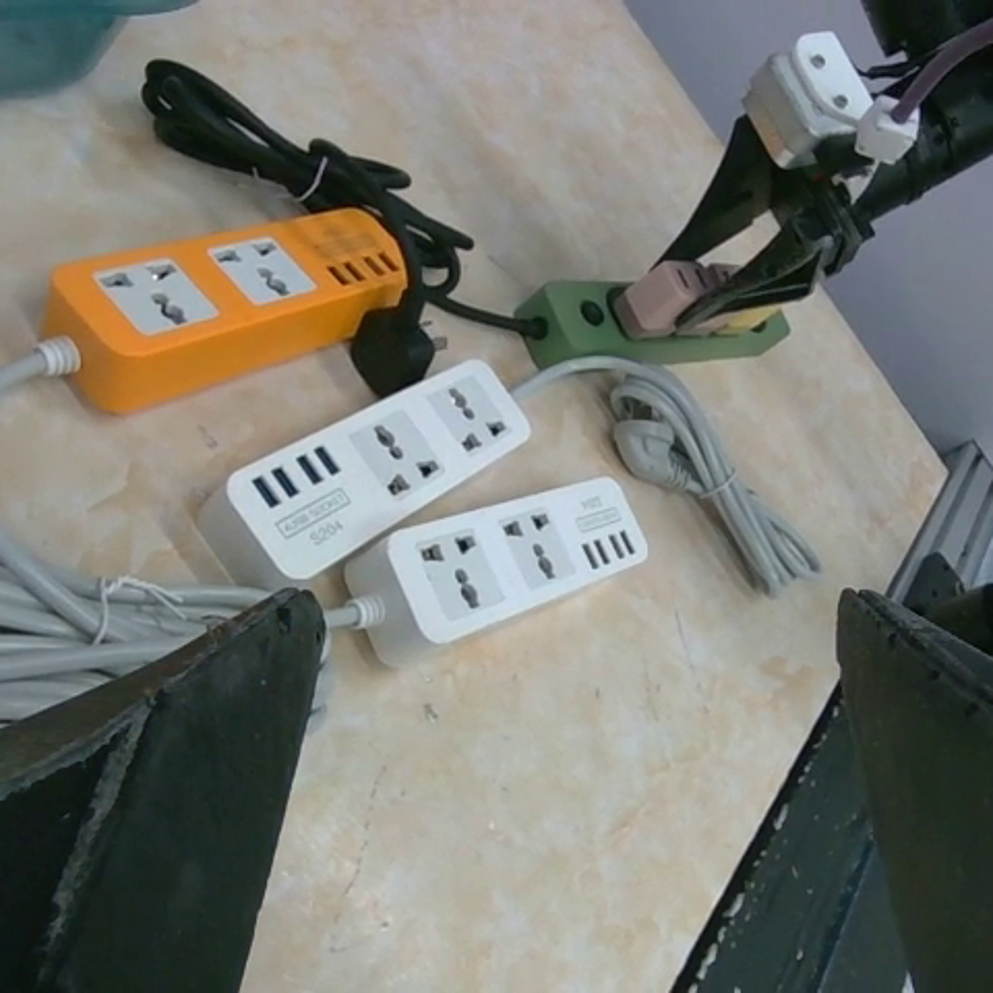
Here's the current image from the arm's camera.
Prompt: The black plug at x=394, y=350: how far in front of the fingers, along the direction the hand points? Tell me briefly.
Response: Around 23.2 cm forward.

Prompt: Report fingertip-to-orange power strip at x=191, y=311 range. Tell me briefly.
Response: Close to 25.2 cm.

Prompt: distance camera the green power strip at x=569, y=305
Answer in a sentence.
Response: Its depth is about 50.8 cm.

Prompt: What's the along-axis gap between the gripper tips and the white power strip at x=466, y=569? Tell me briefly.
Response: About 13.3 cm.

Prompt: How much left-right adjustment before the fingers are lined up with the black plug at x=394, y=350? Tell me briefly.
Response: Around 8.3 cm left.

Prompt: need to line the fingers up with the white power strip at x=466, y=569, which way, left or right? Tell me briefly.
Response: Going by the photo, left.

